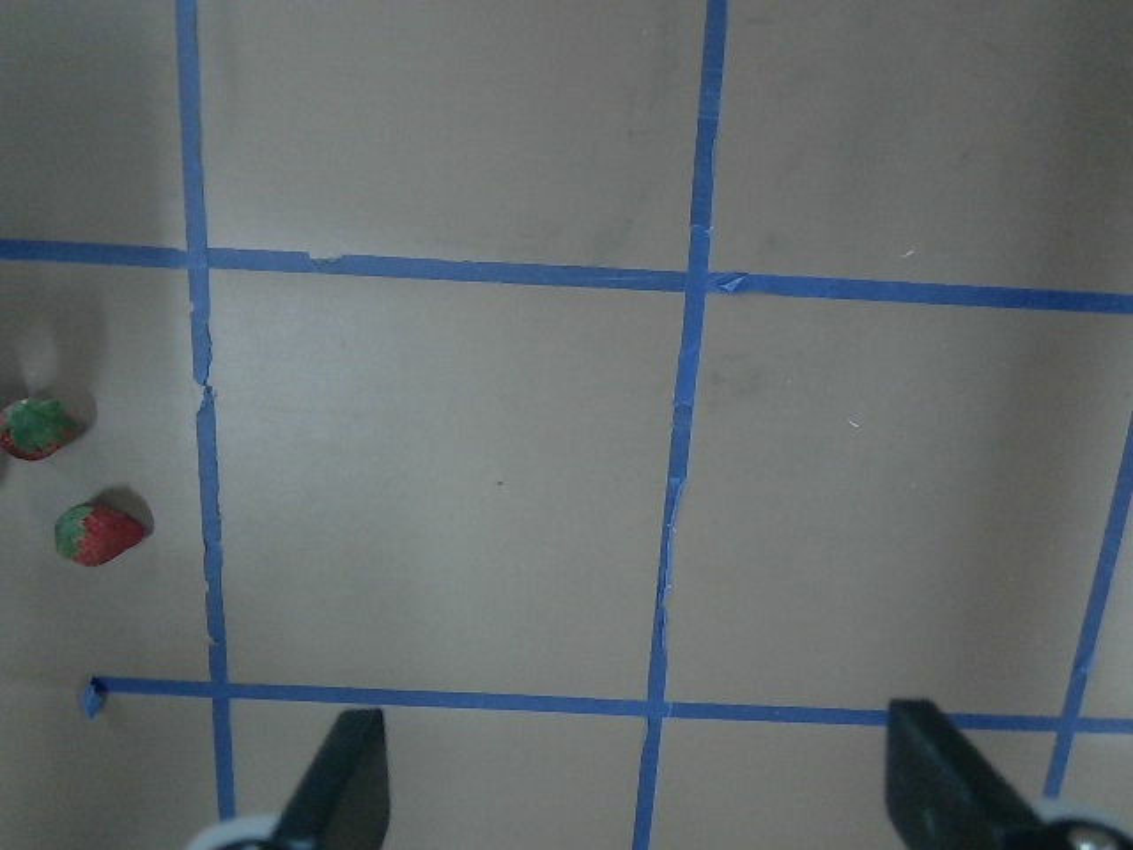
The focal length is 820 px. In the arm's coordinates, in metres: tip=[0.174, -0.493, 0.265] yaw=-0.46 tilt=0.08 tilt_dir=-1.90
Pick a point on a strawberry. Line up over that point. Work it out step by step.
Strawberry: at (96, 532)
Spot straight below the gripper: (592, 445)
Offset right in the picture ≈ -0.246 m
Offset up in the picture ≈ -0.034 m
Picture right, in the arm's axes = (cos(yaw), sin(yaw)) = (cos(-0.46), sin(-0.46)) = (0.896, -0.444)
Picture up, in the arm's axes = (-sin(yaw), cos(yaw)) = (0.444, 0.896)
Move = offset right × picture right + offset up × picture up = -0.246 × (0.896, -0.444) + (-0.034) × (0.444, 0.896) = (-0.236, 0.079) m
Goal = tip + move = (0.174, -0.493) + (-0.236, 0.079) = (-0.062, -0.414) m
Distance to move = √((-0.236)² + 0.079²) = 0.249 m
Lined up before moving (within 0.02 m)? 0.249 ≥ 0.02, so no
